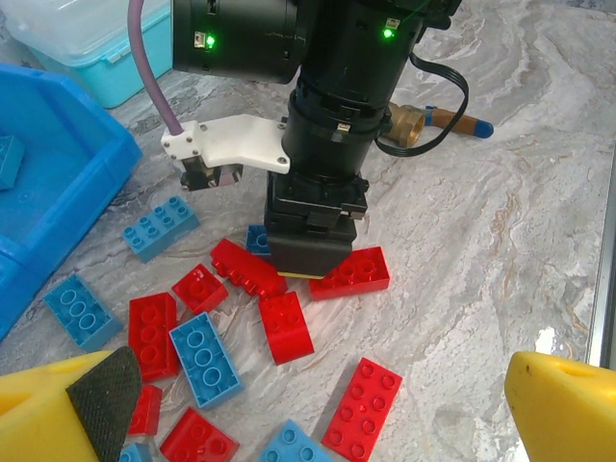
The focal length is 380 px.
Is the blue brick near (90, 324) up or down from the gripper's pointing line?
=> down
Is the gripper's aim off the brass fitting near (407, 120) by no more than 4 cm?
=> No
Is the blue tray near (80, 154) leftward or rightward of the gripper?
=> left
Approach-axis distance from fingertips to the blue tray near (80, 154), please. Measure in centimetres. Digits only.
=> 33.9
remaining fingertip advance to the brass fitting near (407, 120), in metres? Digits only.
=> 0.330
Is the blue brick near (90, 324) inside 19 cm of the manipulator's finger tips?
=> No
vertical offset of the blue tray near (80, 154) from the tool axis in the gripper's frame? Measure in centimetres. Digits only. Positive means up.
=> -3.0
